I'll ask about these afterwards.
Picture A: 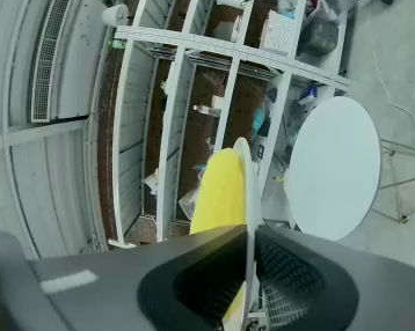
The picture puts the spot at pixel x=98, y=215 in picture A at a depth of 2.45 metres.
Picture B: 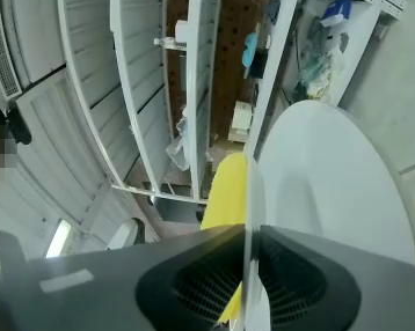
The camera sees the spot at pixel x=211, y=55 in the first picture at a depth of 1.65 metres.
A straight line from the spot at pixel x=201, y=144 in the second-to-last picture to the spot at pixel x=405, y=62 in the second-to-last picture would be 1.98 metres long.
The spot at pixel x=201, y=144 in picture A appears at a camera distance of 2.03 metres.
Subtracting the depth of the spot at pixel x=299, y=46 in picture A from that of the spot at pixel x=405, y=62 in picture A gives -0.71 metres.
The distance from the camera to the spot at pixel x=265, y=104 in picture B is 0.92 metres.
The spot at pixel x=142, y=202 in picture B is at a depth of 3.72 metres.
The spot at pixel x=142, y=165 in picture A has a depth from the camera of 2.14 metres.
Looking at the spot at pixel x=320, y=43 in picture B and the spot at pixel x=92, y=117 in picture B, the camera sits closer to the spot at pixel x=320, y=43 in picture B.
